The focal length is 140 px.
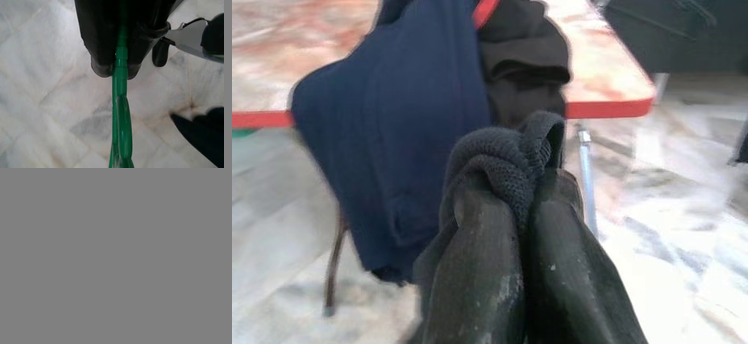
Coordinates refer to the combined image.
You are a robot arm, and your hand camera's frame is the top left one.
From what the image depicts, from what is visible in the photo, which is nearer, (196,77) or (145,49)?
(145,49)

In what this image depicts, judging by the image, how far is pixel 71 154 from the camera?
665 mm

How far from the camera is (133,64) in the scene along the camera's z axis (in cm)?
7.9

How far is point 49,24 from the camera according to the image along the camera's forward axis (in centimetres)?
59.1

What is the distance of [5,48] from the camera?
1.961 feet

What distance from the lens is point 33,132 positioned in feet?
2.111

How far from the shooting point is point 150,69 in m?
0.631

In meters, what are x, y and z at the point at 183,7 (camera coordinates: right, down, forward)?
(0.318, -0.351, 0.607)

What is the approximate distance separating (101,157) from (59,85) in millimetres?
398

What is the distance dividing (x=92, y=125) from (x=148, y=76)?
344 mm

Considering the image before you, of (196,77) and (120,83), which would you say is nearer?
(120,83)

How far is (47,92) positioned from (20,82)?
12.3cm

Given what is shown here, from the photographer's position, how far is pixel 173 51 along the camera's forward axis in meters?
0.628

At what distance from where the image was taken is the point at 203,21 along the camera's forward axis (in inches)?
13.35

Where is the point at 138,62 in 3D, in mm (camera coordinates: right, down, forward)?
(15, -14, 81)

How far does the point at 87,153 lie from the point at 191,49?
0.612m
